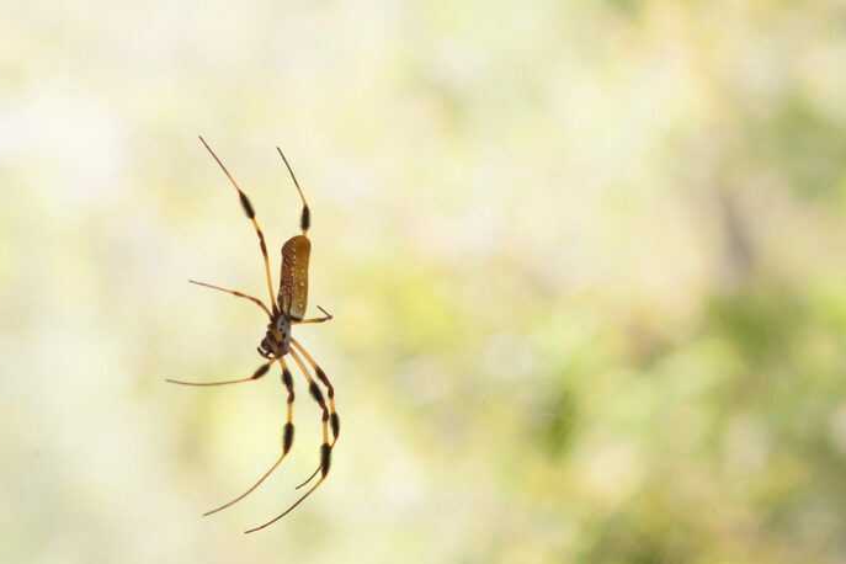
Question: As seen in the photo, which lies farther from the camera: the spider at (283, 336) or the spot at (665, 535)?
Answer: My answer is the spot at (665, 535).

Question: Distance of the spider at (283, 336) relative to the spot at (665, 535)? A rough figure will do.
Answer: About 21 centimeters apart.

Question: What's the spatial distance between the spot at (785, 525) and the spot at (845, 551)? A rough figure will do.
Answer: Around 2 centimeters.

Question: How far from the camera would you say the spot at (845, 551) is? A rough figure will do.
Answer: Estimated at 45 centimeters.

